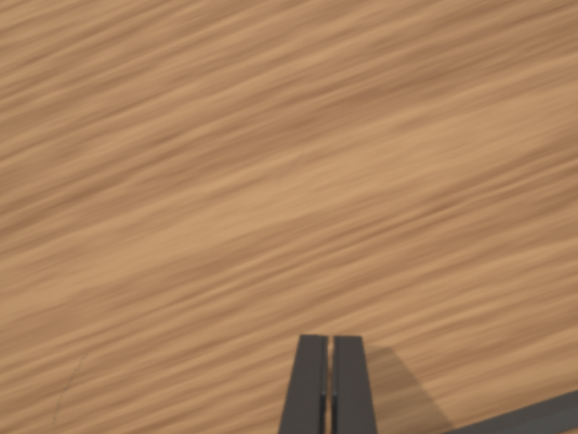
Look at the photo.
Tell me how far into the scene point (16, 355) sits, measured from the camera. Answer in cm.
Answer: 12.3 cm
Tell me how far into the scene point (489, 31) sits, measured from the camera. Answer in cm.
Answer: 11.2 cm
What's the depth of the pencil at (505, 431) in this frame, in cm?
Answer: 9.8 cm
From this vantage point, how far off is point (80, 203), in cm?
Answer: 12.3 cm
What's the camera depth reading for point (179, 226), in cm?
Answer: 11.9 cm
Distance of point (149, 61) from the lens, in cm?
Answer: 12.3 cm
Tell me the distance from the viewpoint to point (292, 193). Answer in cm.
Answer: 11.6 cm
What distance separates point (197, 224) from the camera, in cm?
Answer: 11.8 cm
